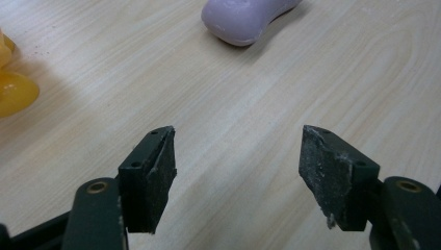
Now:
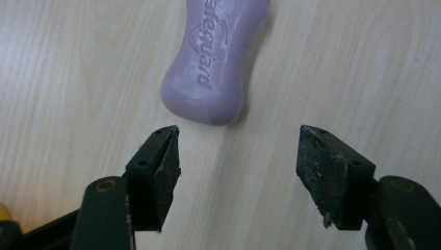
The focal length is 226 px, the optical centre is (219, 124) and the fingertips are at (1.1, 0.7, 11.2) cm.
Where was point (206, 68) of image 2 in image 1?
out of view
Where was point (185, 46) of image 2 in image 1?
out of view
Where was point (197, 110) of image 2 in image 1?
[228, 13]
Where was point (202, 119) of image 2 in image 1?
[230, 25]
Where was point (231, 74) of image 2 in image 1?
[264, 3]
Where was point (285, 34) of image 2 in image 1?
[311, 23]
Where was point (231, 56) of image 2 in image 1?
out of view
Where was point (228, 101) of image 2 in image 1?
[254, 16]
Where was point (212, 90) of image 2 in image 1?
[246, 2]
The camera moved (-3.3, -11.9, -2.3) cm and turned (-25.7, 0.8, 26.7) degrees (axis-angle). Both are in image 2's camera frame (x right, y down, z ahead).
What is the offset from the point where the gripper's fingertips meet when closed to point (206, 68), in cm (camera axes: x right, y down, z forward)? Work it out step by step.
In image 1: out of view, so can't triangulate
Estimated depth ≈ 12.8 cm
Right of the camera = (x − centre x) × depth ÷ focal length = (206 − 219) × 12.8 ÷ 226 = -0.7 cm
Down from the camera = (y − centre y) × depth ÷ focal length = (68 − 124) × 12.8 ÷ 226 = -3.2 cm
Offset = (right, down, depth) − fingertips = (-0.7, -3.2, 12.8) − (1.1, 0.7, 11.2) = (-1.8, -3.9, 1.6) cm
If I closed now, would that point be between the fingertips? no
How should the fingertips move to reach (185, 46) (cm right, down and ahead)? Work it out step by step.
In image 1: out of view, so can't triangulate
Estimated depth ≈ 13.2 cm
Right of the camera = (x − centre x) × depth ÷ focal length = (185 − 219) × 13.2 ÷ 226 = -2.0 cm
Down from the camera = (y − centre y) × depth ÷ focal length = (46 − 124) × 13.2 ÷ 226 = -4.6 cm
Offset = (right, down, depth) − fingertips = (-2.0, -4.6, 13.2) − (1.1, 0.7, 11.2) = (-3.1, -5.3, 2.0) cm
If I closed now, would that point be between the fingertips? no
